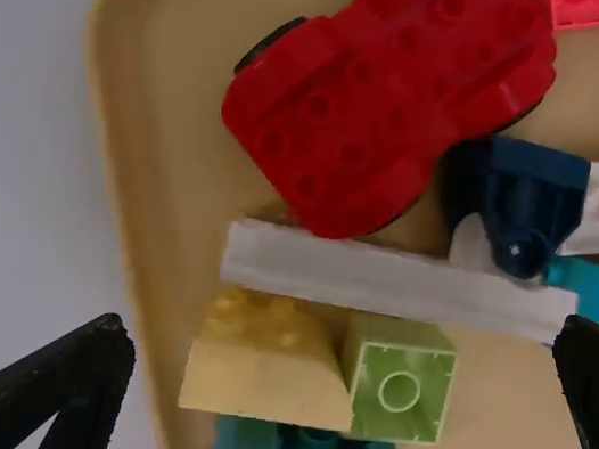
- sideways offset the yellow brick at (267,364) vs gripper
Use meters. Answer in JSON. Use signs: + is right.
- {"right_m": -0.020}
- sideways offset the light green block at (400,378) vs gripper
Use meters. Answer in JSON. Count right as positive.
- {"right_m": 0.019}
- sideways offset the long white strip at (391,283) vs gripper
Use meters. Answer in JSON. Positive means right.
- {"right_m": 0.015}
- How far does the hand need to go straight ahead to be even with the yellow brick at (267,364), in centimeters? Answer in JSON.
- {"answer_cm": 1.5}
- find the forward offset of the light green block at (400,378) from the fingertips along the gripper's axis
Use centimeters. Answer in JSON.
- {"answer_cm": 2.6}
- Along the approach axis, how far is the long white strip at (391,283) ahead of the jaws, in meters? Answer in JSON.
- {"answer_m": 0.033}
